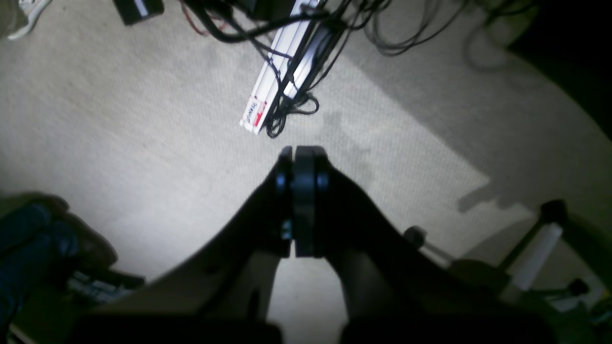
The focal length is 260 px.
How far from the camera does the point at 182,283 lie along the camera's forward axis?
0.053 m

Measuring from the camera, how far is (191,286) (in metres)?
0.052

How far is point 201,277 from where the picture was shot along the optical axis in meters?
0.055

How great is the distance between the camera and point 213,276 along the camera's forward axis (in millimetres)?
55

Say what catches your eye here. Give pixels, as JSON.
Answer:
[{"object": "white rail", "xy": [275, 86]}]
